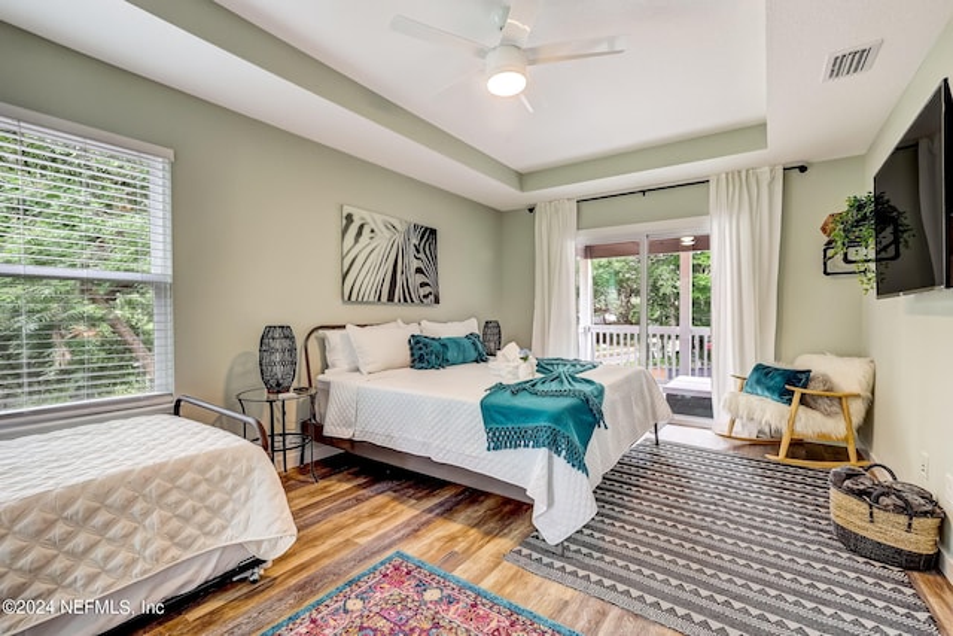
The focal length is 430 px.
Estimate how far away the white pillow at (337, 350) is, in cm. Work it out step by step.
Edges: (336, 329), (343, 371)
True size ≈ 34.2 cm
Apparent size = √((343 − 336)² + (371 − 329)²) = 43 px
Depth = focal length × true size / apparent size = 430 × 34.2 / 43 = 342.0 cm
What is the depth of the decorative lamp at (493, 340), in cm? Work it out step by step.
Edges: (490, 319), (492, 356)
True size ≈ 38.8 cm
Apparent size = √((492 − 490)² + (356 − 319)²) = 37 px
Depth = focal length × true size / apparent size = 430 × 38.8 / 37 = 450.9 cm
